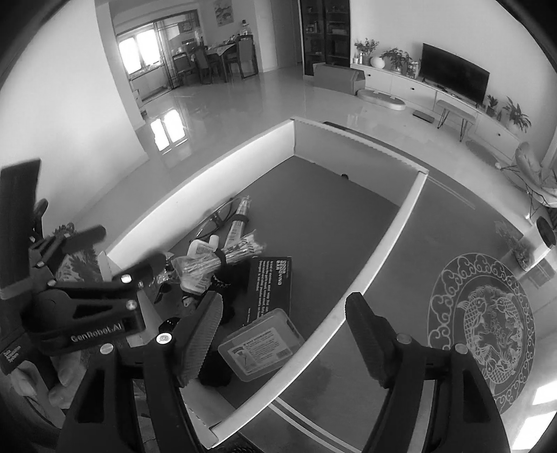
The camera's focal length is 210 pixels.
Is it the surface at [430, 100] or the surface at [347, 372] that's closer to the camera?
The surface at [347, 372]
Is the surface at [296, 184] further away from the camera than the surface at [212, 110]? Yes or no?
No
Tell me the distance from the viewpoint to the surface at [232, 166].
~42.4 cm
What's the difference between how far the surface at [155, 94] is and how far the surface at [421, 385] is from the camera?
~335.6 cm
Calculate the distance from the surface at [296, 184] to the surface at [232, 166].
~14.2 cm
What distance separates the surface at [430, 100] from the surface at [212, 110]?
~279.5 cm
